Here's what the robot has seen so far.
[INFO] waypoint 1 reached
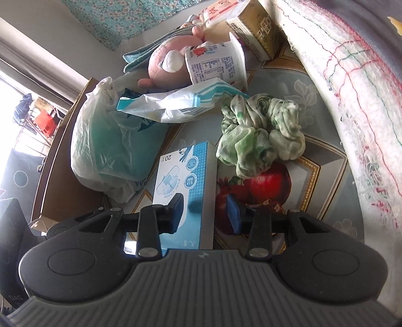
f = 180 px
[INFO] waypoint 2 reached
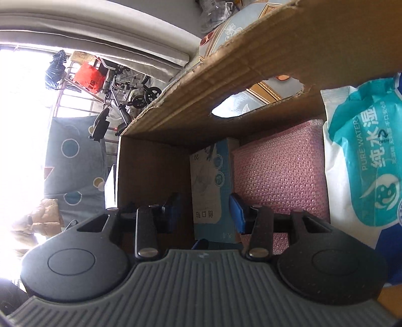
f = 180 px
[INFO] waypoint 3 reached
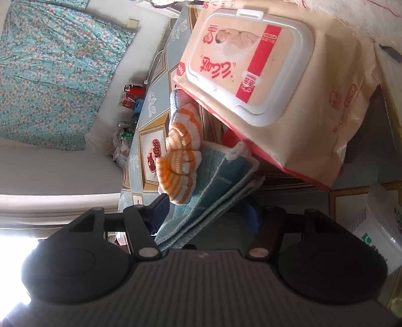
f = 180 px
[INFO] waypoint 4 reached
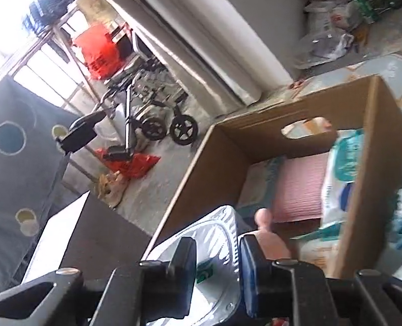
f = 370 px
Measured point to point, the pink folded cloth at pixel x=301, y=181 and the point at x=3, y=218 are 221.6 cm apart.
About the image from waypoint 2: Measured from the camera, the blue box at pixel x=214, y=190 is 20.3 cm away.
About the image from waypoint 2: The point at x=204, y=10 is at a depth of 110.6 cm.
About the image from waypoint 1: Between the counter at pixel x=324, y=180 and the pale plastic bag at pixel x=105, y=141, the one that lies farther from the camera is the pale plastic bag.
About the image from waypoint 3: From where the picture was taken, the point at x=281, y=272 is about 4.3 cm away.
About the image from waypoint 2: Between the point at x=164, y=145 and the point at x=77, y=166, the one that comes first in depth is the point at x=164, y=145.
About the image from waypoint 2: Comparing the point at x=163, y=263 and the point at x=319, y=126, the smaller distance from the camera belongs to the point at x=163, y=263.
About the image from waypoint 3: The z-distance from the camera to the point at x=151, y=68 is 144.0 cm.
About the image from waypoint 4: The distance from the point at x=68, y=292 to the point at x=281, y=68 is 177.9 cm.
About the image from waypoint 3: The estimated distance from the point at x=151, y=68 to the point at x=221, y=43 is 155.2 cm.
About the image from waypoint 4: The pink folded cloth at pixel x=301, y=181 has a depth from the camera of 51.8 cm.
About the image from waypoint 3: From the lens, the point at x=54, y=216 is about 116.3 cm away.
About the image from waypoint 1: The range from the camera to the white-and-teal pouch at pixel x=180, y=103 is 15.5 cm.
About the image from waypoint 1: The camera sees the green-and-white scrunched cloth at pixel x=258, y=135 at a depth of 14.0 cm.
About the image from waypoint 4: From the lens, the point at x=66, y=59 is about 252.7 cm away.
